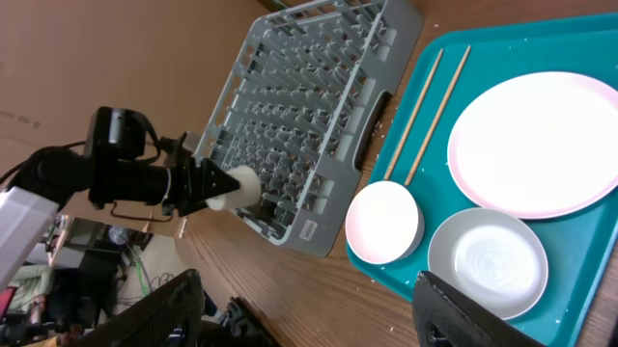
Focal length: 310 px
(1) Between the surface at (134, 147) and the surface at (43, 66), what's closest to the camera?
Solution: The surface at (134, 147)
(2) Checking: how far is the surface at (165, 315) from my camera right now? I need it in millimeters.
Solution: 71 millimetres
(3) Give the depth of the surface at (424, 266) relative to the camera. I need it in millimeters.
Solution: 430 millimetres
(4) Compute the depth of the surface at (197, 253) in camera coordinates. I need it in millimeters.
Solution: 890 millimetres
